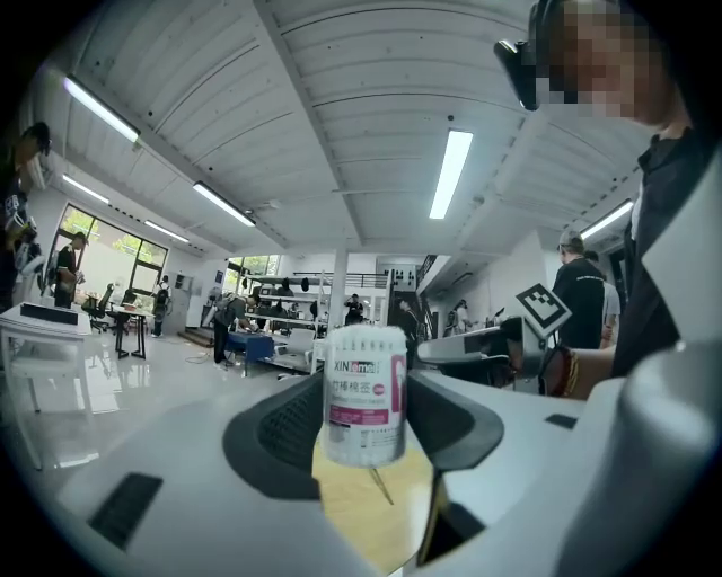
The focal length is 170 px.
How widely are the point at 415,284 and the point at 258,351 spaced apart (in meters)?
5.168

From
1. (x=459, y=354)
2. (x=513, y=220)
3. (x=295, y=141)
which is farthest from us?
(x=513, y=220)

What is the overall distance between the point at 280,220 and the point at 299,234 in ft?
2.062

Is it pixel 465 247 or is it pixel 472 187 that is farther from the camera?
pixel 465 247

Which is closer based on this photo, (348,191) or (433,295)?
(348,191)

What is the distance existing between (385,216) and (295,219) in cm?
168.0

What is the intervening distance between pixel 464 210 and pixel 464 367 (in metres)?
2.904

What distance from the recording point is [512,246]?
9.340 ft

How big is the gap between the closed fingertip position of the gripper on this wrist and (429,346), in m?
0.104

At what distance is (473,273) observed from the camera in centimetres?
455.3

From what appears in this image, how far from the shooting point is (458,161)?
1.149m

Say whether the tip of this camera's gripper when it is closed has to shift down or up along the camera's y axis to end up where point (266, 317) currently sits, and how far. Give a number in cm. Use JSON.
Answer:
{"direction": "down", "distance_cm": 47.9}

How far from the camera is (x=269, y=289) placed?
130.94 inches

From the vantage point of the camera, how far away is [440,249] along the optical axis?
3328 millimetres

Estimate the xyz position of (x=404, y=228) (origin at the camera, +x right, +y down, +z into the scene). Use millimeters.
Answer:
(812, -1173, 3043)

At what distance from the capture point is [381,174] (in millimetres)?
1869

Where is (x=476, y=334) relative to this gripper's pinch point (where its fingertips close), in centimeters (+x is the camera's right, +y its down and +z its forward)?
(12.0, -0.5, 5.5)

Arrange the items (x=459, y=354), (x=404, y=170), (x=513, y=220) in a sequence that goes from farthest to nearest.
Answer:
1. (x=513, y=220)
2. (x=404, y=170)
3. (x=459, y=354)

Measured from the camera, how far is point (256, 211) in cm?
270.2

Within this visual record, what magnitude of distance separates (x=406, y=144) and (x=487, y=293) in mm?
4066

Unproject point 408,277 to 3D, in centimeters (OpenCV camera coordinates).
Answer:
(172.0, -45.4, 599.7)

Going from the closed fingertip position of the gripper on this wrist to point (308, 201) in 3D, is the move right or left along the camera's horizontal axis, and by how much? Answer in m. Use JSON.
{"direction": "left", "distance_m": 0.846}

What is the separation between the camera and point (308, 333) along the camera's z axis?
9.150ft

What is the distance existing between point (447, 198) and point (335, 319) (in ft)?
9.038

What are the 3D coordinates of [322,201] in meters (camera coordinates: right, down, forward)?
(-0.613, -1.403, 2.456)

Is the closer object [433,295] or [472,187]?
[472,187]

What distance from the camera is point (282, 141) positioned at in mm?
1411
